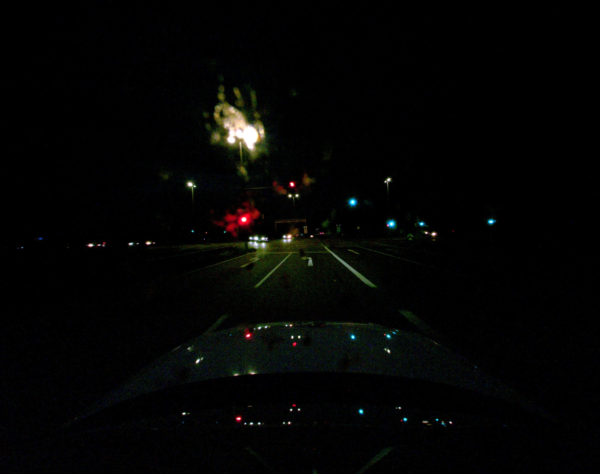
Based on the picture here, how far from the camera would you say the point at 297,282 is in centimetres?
731

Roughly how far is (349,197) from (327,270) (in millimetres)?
21678

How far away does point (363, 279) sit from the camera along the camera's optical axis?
297 inches

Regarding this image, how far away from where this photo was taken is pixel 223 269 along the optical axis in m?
10.7

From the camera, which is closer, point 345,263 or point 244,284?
point 244,284

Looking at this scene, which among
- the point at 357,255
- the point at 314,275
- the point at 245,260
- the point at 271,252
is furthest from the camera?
the point at 271,252

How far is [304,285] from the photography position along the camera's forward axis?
698 cm

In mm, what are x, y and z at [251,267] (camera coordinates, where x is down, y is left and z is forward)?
(1552, 2648, 11240)

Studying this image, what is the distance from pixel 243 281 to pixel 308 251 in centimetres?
1287

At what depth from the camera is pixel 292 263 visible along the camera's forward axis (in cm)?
1246

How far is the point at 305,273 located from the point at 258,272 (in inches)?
79.1

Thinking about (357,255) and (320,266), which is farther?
(357,255)

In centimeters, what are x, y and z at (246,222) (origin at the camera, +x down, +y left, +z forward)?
(-135, 581, 2278)

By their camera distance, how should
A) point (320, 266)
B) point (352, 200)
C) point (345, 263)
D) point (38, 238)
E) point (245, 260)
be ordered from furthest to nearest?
point (38, 238) → point (352, 200) → point (245, 260) → point (345, 263) → point (320, 266)

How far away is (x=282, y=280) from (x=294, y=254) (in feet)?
33.0

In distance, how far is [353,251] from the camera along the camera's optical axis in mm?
18780

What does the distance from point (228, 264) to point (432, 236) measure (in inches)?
1617

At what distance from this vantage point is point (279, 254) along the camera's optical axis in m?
17.9

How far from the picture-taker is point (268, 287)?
6.70 metres

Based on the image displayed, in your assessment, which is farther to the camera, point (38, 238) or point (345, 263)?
point (38, 238)

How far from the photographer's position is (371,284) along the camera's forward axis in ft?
22.2

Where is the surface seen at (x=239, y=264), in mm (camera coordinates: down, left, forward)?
(1566, 3548, 12348)

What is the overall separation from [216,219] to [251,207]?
48322 mm
